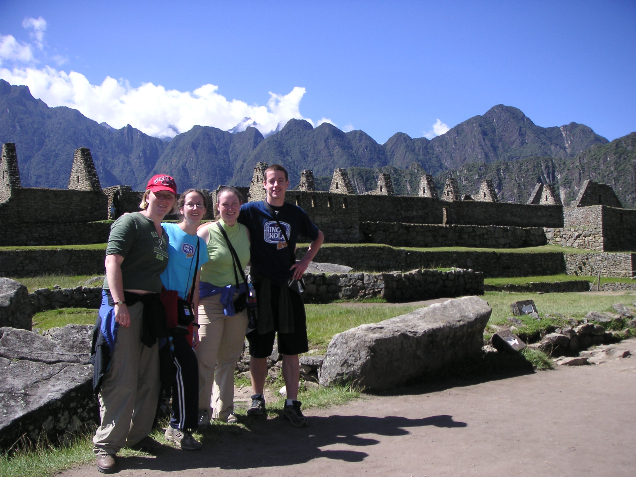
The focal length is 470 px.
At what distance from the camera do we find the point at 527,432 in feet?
12.4

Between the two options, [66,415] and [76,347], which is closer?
[66,415]

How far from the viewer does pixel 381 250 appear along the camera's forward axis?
63.0ft

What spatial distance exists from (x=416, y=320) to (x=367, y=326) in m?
0.70

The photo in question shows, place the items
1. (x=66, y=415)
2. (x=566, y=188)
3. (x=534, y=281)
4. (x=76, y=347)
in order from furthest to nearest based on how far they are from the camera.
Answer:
(x=566, y=188), (x=534, y=281), (x=76, y=347), (x=66, y=415)

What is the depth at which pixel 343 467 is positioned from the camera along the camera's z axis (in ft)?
10.3

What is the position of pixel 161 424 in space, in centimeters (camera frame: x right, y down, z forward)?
(-141, 167, 426)

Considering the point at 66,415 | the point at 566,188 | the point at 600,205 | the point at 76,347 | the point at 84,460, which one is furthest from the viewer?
the point at 566,188

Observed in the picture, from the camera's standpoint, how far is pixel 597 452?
11.1 feet

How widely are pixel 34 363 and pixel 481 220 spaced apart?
1131 inches

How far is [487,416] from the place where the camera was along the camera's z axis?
14.0 ft

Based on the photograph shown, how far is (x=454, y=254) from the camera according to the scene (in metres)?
20.3

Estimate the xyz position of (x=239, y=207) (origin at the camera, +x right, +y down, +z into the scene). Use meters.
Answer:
(-0.69, -0.27, 4.16)

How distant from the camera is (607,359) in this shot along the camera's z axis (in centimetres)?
718

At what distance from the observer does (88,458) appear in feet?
10.5

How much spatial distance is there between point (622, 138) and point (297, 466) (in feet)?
302

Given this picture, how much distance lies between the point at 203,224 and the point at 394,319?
9.42 feet

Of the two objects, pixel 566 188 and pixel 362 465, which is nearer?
pixel 362 465

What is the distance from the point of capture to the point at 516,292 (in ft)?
55.7

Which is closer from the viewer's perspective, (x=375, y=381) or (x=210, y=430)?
(x=210, y=430)

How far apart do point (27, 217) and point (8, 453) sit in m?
19.1

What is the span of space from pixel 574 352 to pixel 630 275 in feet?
57.3

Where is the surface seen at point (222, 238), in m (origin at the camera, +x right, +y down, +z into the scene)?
(-0.81, 0.00, 4.04)
